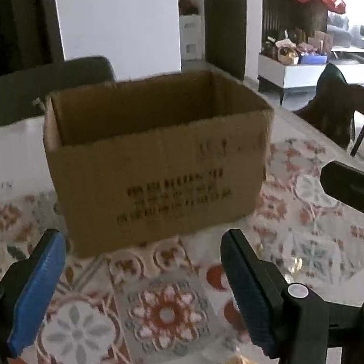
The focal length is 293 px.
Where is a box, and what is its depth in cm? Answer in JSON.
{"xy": [160, 163], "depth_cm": 27.5}
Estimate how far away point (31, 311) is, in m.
0.08
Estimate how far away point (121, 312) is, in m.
0.27
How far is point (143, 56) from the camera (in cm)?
143.6
